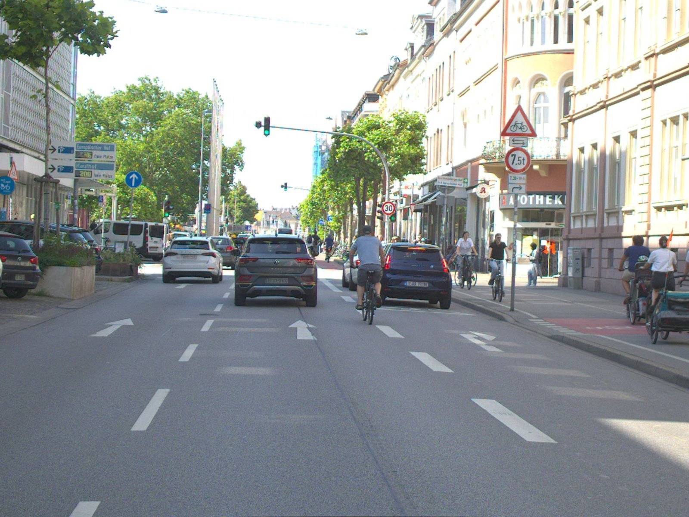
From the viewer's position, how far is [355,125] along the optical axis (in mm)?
77795

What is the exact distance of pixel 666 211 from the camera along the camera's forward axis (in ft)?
130

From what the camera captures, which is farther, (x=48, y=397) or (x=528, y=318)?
(x=528, y=318)

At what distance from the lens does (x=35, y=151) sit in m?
66.0

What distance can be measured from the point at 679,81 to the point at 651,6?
4754mm

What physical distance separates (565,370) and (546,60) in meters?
46.5

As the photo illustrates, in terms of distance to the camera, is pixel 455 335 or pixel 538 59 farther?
pixel 538 59

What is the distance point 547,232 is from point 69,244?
34812mm

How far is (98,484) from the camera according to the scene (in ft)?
29.7

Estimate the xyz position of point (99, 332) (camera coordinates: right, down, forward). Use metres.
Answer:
(-3.68, 1.11, 22.15)

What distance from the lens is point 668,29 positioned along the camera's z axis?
40.3 meters

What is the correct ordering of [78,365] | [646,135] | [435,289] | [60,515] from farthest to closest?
1. [646,135]
2. [435,289]
3. [78,365]
4. [60,515]

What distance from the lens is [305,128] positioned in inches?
2598

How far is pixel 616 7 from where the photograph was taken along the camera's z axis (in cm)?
4709

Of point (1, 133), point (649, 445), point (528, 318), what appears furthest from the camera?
point (1, 133)

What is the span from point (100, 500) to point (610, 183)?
129 ft

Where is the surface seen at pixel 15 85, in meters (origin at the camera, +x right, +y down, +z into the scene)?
(-15.45, -8.06, 69.31)

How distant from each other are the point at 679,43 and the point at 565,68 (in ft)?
79.8

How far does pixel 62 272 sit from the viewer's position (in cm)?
3318

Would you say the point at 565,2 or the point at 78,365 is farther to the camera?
the point at 565,2

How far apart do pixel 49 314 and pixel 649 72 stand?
21.9m

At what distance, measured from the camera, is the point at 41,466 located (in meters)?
9.91

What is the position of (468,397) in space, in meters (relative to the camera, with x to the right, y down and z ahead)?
(1.23, 1.37, 14.64)
